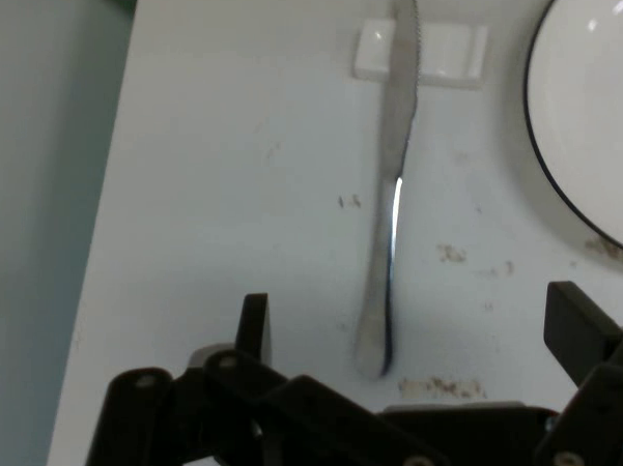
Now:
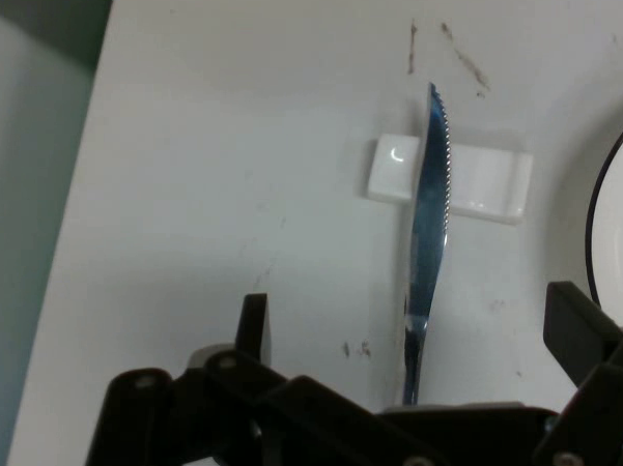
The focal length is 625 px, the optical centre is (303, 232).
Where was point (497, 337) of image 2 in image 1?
[460, 182]
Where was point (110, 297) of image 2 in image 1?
[147, 176]
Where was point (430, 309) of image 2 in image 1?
[406, 164]
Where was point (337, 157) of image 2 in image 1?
[329, 47]
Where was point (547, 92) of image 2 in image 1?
out of view
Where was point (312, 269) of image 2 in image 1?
[309, 141]
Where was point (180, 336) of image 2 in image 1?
[204, 202]
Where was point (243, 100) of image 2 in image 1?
[251, 6]
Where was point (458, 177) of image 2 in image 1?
[427, 51]
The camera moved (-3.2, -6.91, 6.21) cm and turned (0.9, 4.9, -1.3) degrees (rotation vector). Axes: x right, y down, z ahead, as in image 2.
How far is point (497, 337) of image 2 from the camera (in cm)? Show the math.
Same point in image 1: (460, 182)
Lens distortion: small
Without the rotation = (460, 182) rotated by (-0.9, -4.9, 1.3) degrees = (405, 196)
Parallax in y = 196 - 337 = -141 px
Pixels from centre = 196 - 232 = -36 px
Depth = (focal length * move down - pixels from centre * move ahead) / parallax = (625 * (-6.91) - (-36) * 6.21) / (-141) = (-4318.75 - (-223.56)) / (-141) = -4095.19 / (-141) = 29.0 cm
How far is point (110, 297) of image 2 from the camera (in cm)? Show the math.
Same point in image 1: (147, 176)
Lens distortion: small
Without the rotation = (147, 176) rotated by (-0.9, -4.9, 1.3) degrees = (90, 180)
Parallax in y = 180 - 297 = -117 px
Pixels from centre = 180 - 232 = -52 px
Depth = (focal length * move down - pixels from centre * move ahead) / parallax = (625 * (-6.91) - (-52) * 6.21) / (-117) = (-4318.75 - (-322.92)) / (-117) = -3995.83 / (-117) = 34.2 cm
